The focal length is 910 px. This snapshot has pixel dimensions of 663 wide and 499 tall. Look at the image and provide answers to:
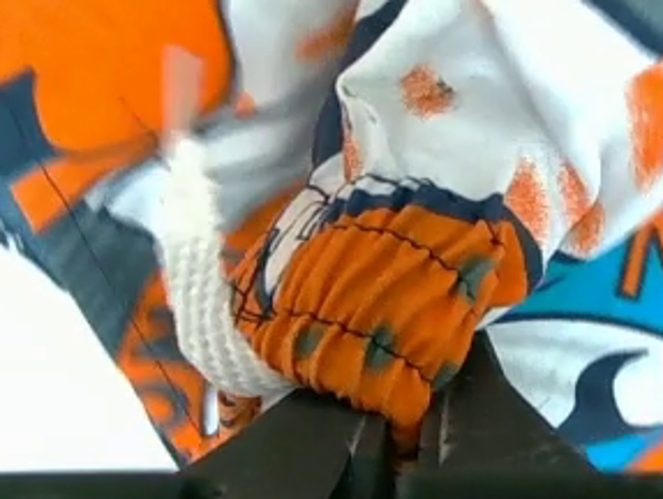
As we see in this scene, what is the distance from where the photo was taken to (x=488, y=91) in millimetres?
132

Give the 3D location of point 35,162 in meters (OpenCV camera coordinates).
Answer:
(-0.062, -0.019, 0.201)

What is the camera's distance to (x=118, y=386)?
0.28 meters

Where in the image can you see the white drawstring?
(209, 282)

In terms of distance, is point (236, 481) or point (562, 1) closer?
point (236, 481)

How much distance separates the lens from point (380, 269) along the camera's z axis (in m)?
0.11

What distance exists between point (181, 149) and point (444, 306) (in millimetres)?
98

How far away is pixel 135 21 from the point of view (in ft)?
0.60

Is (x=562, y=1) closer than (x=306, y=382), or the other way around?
(x=306, y=382)

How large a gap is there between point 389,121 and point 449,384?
44 mm

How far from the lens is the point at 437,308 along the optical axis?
10.9 cm

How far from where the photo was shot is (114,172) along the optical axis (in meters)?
0.20

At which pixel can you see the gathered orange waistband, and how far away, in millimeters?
(398, 308), 108 millimeters

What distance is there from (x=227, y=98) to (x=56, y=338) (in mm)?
108

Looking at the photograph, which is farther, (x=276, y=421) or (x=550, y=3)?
(x=550, y=3)

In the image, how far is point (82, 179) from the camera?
0.20 m

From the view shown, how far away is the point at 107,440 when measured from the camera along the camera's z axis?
11.46 inches

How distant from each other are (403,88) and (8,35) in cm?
9.4

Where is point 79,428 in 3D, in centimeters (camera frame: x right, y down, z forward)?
(-7.5, 5.4, 28.8)
